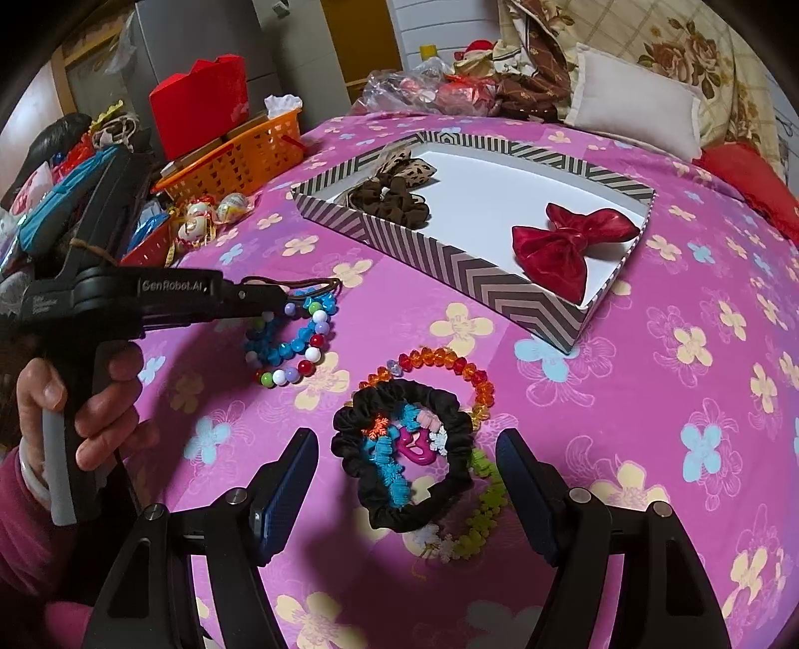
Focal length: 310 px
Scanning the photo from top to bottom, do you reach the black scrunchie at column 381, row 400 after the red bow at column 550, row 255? Yes.
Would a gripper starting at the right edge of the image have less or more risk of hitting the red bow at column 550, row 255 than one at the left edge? More.
